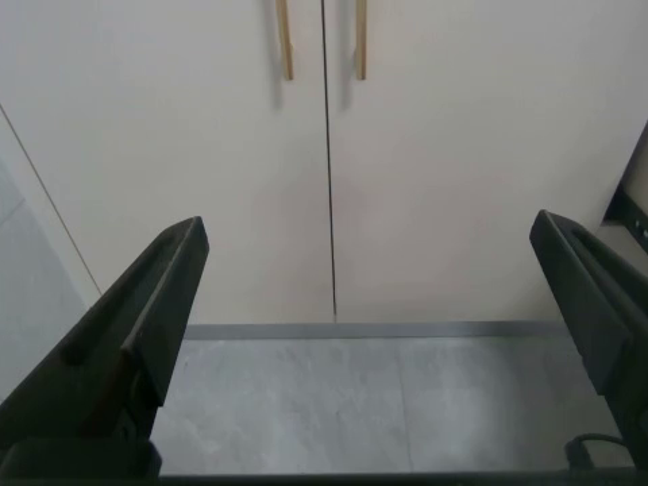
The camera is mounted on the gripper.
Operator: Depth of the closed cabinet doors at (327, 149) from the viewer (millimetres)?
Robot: 598 mm
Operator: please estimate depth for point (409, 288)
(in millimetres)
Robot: 781 mm
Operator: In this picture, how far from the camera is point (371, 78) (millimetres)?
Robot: 532 mm
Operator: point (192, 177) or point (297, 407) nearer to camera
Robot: point (192, 177)
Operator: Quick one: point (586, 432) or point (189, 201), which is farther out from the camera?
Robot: point (586, 432)
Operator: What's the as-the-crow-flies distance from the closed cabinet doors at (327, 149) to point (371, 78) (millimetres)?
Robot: 112 mm
